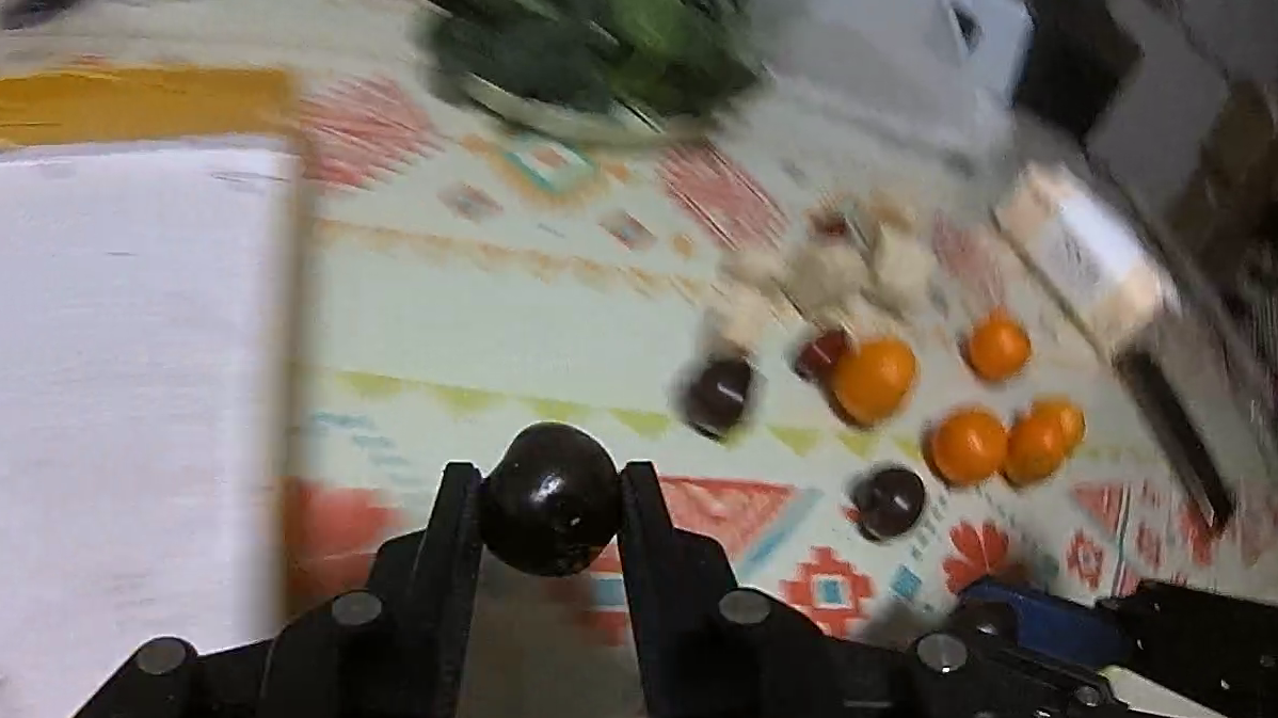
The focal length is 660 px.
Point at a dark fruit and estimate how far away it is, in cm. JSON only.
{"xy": [553, 491], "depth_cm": 11.1}
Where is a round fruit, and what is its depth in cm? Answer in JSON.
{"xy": [968, 447], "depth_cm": 21.5}
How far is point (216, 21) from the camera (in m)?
0.337
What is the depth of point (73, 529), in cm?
13.9
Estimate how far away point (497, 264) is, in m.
0.251
